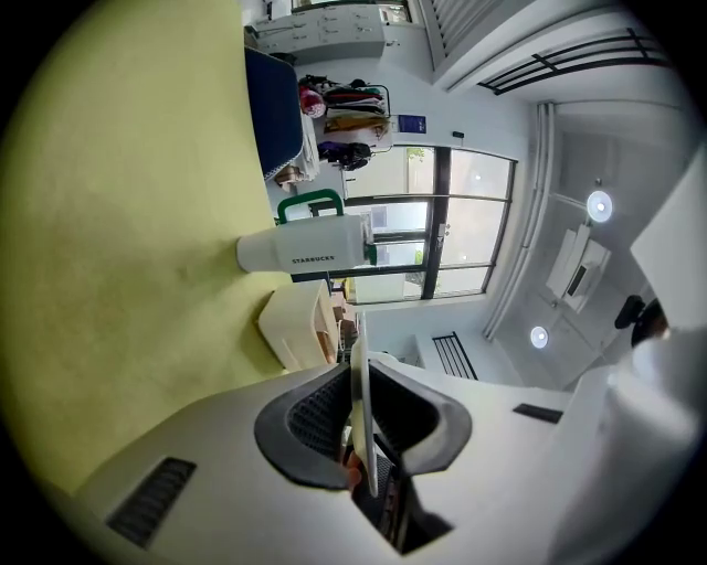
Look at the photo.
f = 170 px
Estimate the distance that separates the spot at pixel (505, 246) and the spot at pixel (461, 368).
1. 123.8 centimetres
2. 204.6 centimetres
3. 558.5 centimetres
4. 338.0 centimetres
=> 4.
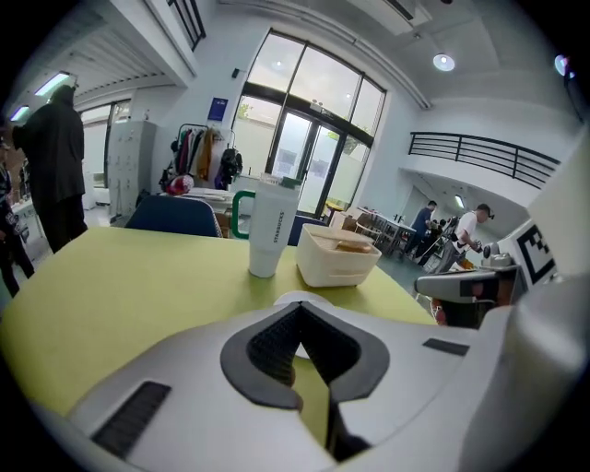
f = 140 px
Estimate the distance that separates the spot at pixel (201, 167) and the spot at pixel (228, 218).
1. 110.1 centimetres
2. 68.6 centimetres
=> 1.
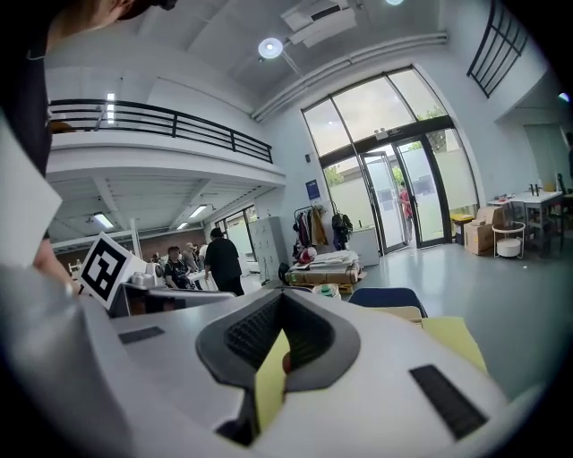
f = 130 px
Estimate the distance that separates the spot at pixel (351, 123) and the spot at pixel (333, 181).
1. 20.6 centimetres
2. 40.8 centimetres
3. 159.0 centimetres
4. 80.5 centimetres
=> 3.
